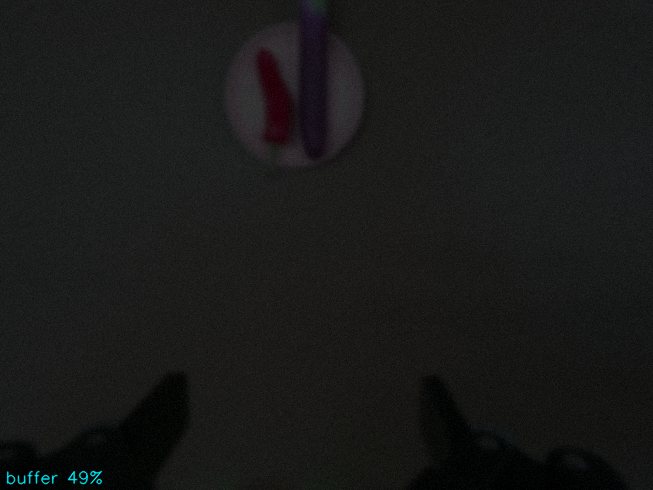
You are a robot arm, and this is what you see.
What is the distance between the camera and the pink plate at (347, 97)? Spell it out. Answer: Fifty-seven centimetres.
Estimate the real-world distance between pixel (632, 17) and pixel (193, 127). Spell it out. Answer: Sixty-six centimetres.
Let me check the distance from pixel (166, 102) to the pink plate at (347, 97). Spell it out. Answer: Twenty-seven centimetres.
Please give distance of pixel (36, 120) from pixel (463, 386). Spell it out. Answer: Seventy-nine centimetres.
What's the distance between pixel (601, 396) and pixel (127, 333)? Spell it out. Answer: Seventy-nine centimetres.
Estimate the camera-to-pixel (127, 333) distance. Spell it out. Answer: Sixty-four centimetres.
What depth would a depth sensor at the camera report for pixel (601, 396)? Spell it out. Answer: Sixty-five centimetres.
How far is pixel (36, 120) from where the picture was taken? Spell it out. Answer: Sixty centimetres.
